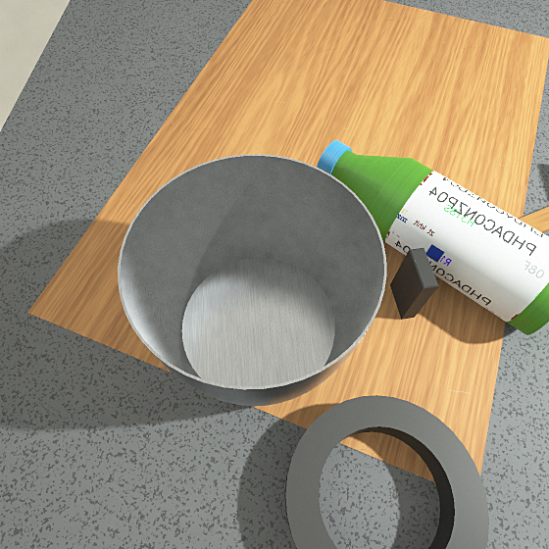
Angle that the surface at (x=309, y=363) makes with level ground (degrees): 0
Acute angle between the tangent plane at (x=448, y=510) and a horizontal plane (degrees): 90
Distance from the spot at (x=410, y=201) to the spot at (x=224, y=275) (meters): 0.145
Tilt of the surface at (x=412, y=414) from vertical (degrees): 90
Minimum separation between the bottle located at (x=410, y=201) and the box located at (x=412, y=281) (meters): 0.008
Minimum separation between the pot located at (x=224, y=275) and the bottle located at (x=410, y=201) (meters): 0.042
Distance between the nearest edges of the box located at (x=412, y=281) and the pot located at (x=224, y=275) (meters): 0.037
